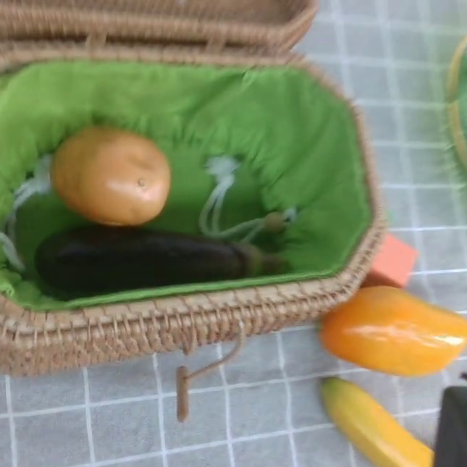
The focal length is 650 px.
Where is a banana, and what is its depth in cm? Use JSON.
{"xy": [377, 435], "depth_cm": 47.7}
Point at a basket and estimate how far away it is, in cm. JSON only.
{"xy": [30, 342], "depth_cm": 32.9}
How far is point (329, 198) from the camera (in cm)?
44.3
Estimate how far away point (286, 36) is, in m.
0.45
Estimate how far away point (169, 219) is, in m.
0.48
